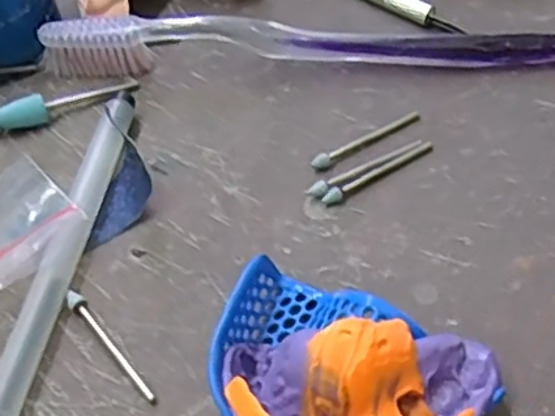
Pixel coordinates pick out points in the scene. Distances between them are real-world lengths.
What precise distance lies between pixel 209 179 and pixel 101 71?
0.225ft

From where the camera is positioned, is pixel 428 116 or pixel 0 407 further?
pixel 428 116

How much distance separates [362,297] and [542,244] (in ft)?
0.201

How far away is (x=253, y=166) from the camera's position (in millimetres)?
239

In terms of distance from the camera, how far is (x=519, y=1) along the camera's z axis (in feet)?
0.931

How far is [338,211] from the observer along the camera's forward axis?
0.224 metres

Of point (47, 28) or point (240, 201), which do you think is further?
point (47, 28)

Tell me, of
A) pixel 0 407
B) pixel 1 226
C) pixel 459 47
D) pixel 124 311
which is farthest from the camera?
pixel 459 47

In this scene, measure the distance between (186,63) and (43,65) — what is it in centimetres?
5.1

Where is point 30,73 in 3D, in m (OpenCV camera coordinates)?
(-0.089, -0.049, 0.276)

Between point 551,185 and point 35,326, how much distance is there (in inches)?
6.07

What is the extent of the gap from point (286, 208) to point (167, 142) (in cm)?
5.0

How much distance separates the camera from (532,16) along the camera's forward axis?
277 mm

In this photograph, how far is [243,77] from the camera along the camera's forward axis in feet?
0.874

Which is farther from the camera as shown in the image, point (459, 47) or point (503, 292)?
point (459, 47)

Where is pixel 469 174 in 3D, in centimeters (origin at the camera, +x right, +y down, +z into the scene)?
(6.0, -1.1, 23.0)

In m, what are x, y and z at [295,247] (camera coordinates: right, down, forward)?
(0.005, 0.011, 0.217)

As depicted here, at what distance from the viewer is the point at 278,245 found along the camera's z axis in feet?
0.715

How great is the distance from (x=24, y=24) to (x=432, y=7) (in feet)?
0.481

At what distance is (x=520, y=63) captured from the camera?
25.6cm

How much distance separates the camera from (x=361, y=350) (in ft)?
0.546

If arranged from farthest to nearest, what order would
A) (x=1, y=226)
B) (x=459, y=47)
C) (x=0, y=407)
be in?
(x=459, y=47)
(x=1, y=226)
(x=0, y=407)

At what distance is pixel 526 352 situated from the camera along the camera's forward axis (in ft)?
0.620
